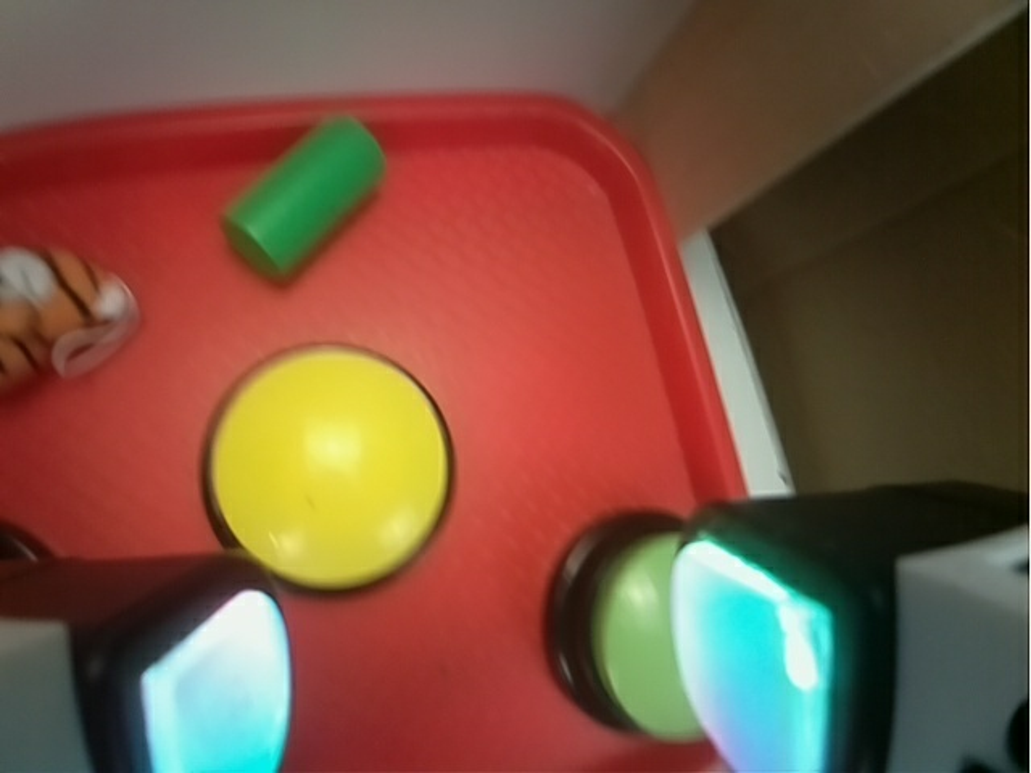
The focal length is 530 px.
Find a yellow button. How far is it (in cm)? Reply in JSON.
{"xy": [327, 454], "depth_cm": 15.7}
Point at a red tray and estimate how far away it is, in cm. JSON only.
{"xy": [509, 266], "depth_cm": 22.5}
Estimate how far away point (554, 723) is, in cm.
19.7
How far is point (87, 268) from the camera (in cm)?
16.2
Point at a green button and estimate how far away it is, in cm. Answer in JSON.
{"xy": [635, 656], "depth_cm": 17.7}
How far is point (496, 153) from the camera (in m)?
0.232
